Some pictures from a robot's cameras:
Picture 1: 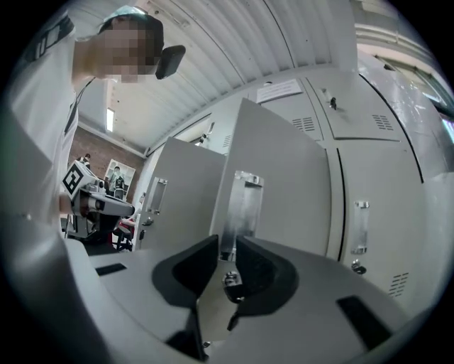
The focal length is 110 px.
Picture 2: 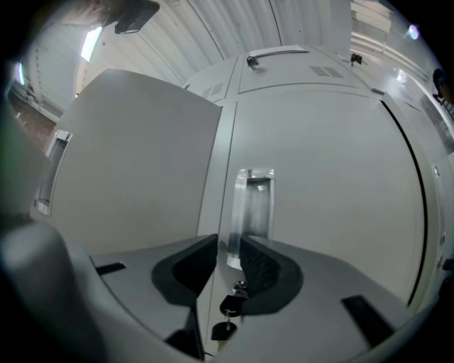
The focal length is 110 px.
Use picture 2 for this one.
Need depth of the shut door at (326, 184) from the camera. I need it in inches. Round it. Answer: 3 inches.
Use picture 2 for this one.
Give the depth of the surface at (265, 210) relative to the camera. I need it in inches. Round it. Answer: Looks like 4 inches.
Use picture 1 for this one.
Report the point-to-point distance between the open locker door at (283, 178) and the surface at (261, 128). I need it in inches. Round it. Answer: Looks like 3 inches.
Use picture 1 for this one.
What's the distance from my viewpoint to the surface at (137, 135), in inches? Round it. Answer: I'd say 111 inches.
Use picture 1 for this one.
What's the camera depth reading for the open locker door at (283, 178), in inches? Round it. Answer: Around 6 inches.
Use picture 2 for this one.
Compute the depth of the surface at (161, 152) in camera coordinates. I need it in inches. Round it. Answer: About 5 inches.
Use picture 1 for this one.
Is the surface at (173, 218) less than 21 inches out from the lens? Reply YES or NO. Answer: YES.
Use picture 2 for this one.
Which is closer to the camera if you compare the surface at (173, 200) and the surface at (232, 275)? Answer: It looks like the surface at (232, 275) is nearer.
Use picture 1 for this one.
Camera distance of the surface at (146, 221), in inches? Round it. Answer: Roughly 10 inches from the viewpoint.
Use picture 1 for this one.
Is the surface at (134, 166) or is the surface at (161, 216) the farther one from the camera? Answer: I think the surface at (134, 166).
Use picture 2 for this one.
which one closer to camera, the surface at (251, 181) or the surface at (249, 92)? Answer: The surface at (251, 181) is nearer.
